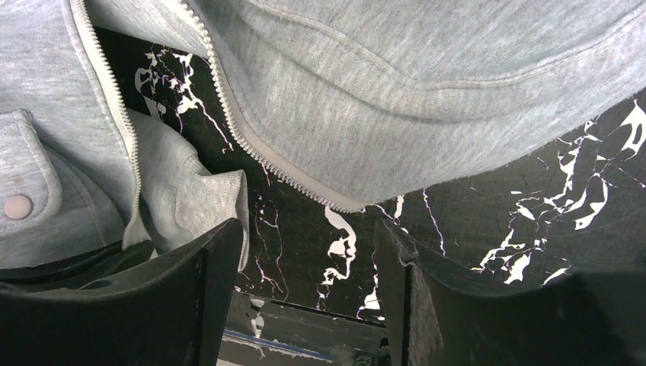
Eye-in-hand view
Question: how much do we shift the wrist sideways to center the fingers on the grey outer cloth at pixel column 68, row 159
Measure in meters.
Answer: Left 0.157 m

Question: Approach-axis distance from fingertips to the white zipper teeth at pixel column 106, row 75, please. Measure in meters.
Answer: 0.090 m

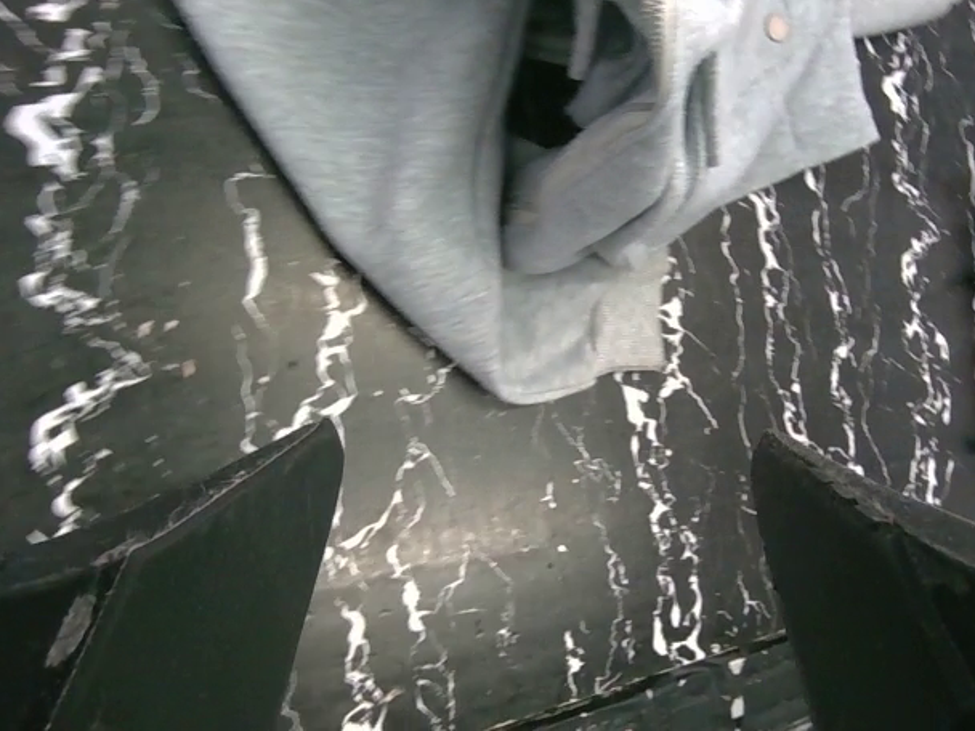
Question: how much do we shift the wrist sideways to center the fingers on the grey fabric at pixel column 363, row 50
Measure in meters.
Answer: Left 0.097 m

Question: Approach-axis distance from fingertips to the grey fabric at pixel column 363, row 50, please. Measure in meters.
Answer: 0.273 m

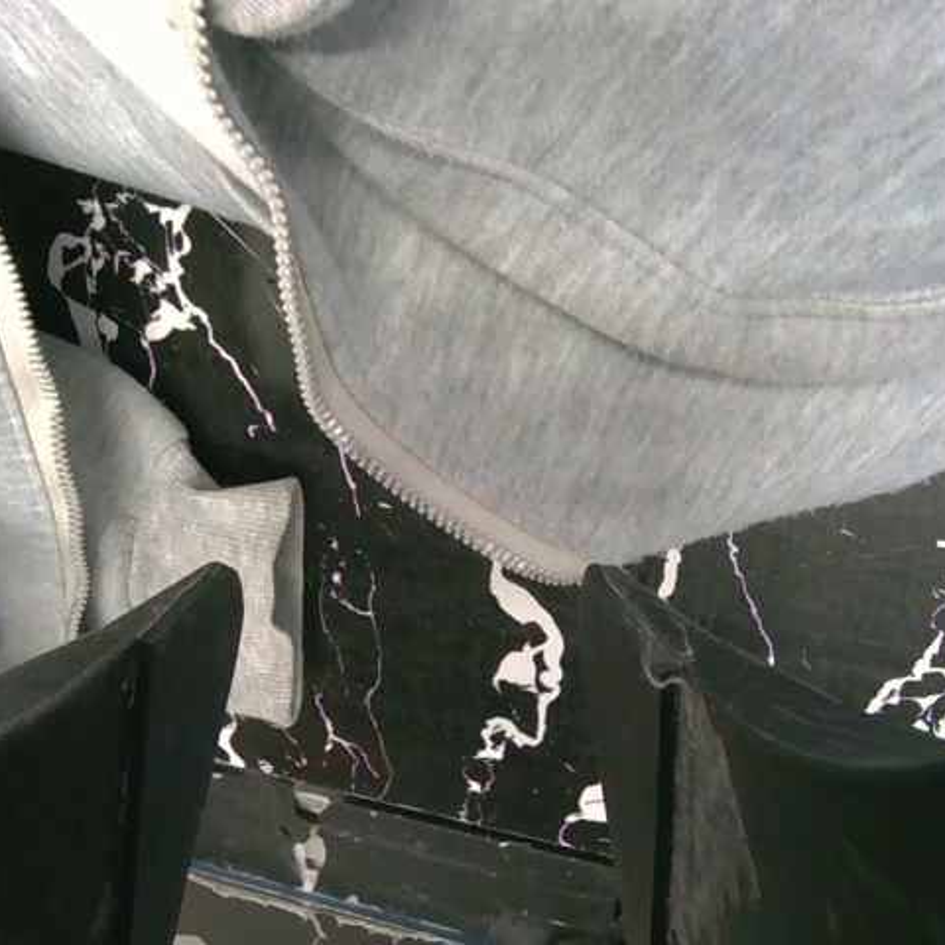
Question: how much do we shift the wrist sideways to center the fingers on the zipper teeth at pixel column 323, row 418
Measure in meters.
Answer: Left 0.017 m

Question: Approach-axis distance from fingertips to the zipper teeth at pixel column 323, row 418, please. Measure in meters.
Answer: 0.038 m

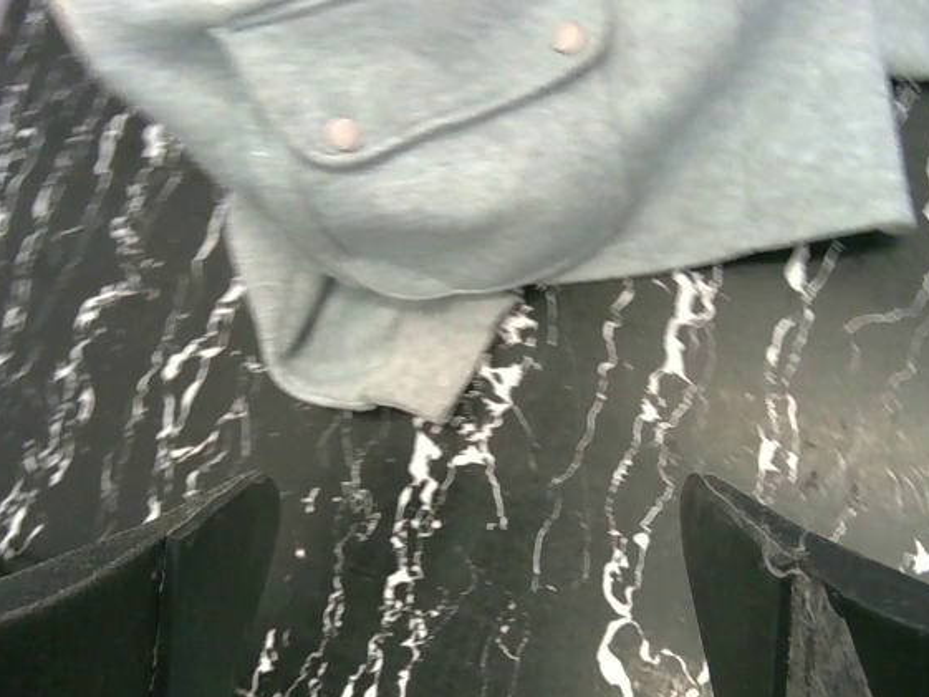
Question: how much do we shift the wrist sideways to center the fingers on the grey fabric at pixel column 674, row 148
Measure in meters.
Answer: Right 0.095 m

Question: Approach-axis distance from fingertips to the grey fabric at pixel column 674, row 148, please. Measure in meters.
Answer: 0.258 m

